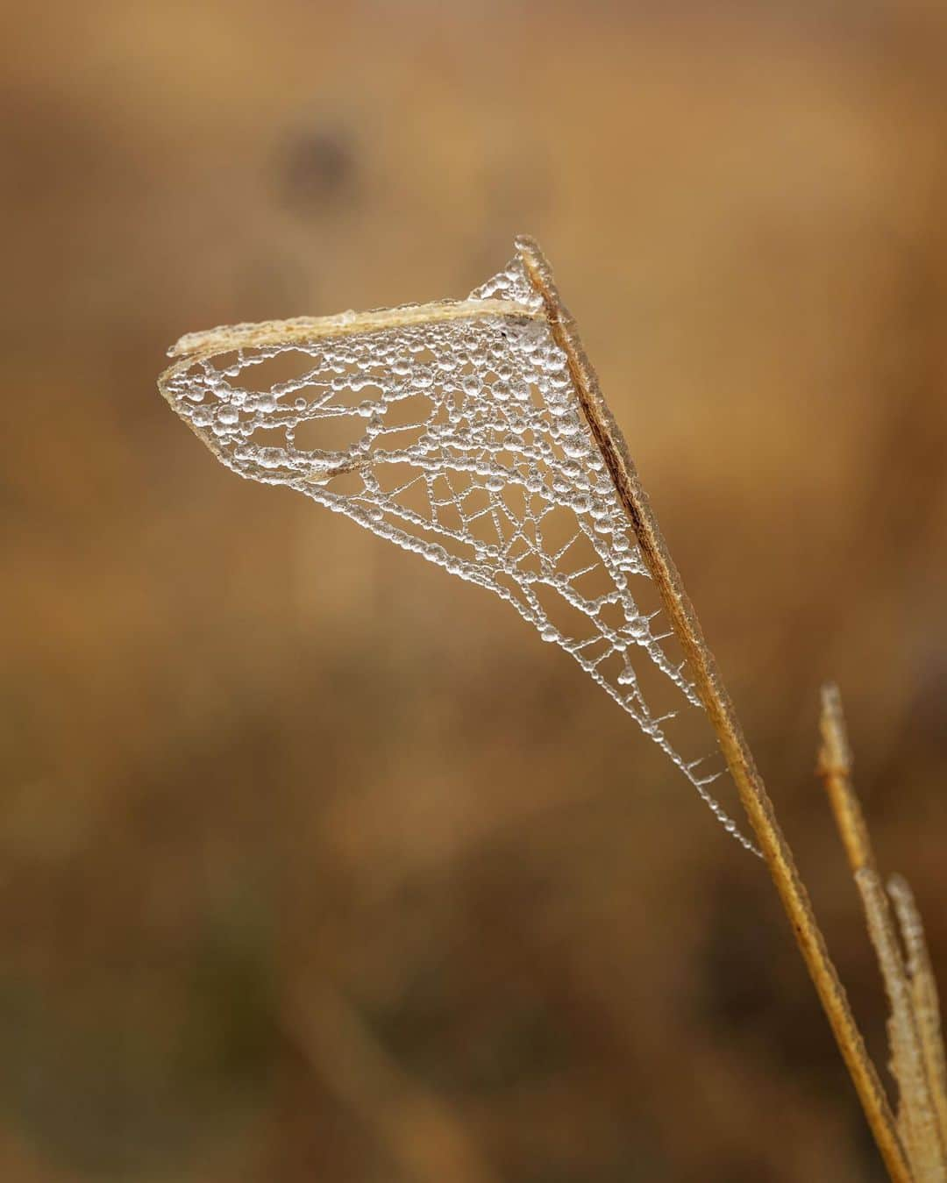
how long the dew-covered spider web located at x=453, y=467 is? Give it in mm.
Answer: 55 mm.
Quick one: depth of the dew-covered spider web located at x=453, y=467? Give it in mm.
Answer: 95 mm.
